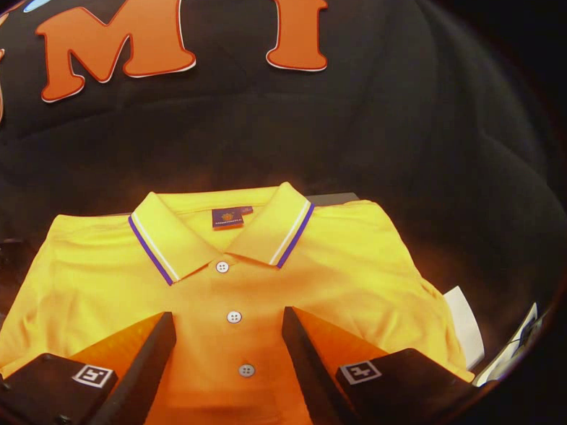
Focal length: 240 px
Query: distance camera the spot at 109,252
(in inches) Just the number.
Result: 7.0
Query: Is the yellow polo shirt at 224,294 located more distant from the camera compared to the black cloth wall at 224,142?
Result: no
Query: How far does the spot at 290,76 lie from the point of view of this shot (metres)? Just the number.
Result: 0.494
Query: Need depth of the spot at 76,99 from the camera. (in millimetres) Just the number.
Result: 323
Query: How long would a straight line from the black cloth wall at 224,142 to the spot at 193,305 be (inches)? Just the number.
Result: 20.0
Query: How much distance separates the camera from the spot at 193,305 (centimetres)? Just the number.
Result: 15.3
